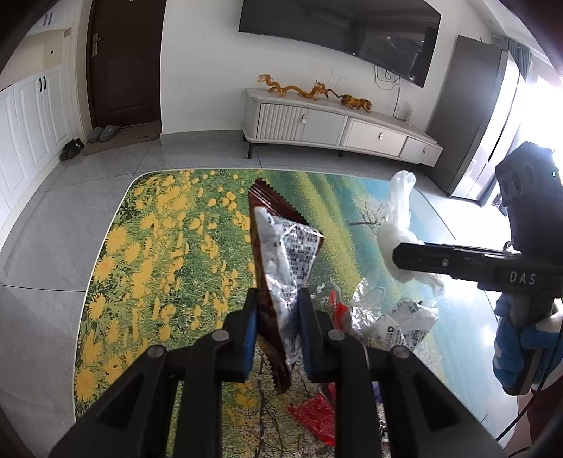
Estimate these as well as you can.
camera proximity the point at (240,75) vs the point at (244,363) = the point at (244,363)
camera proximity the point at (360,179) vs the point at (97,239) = the point at (360,179)
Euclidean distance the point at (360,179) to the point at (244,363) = 39.4 centimeters
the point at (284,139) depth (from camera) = 124.9 centimeters
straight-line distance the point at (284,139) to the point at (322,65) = 64.6 centimeters
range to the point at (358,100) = 126.4 centimeters
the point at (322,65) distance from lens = 111.7 centimeters
